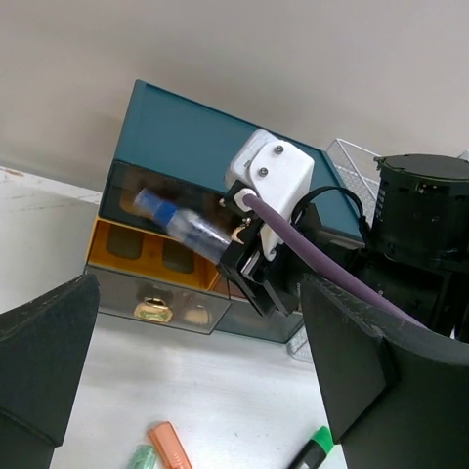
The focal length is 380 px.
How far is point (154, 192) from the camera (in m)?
0.396
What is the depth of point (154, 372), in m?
0.481
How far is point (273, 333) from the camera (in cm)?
58.0
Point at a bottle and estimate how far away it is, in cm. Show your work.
Location: (182, 224)
Edge pixels: (172, 237), (190, 210)
Size in pixels = sqrt((190 - 172)^2 + (237 - 210)^2) = 32 px
Physical size: about 3.2 cm
Depth = focal length * physical size / size in pixels = 380 * 3.2 / 32 = 38.0 cm
